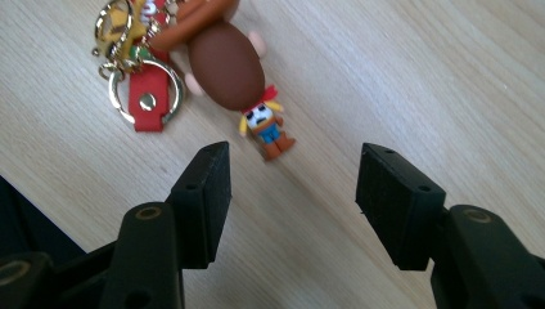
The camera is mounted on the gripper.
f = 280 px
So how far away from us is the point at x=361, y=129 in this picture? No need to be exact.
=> Approx. 5 in.
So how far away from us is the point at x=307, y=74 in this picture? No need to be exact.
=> Approx. 5 in.
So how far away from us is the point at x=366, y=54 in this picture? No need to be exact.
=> Approx. 5 in.
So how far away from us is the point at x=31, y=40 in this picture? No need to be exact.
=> Approx. 5 in.
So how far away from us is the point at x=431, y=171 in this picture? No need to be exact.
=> Approx. 5 in.
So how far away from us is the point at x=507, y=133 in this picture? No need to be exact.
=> Approx. 5 in.
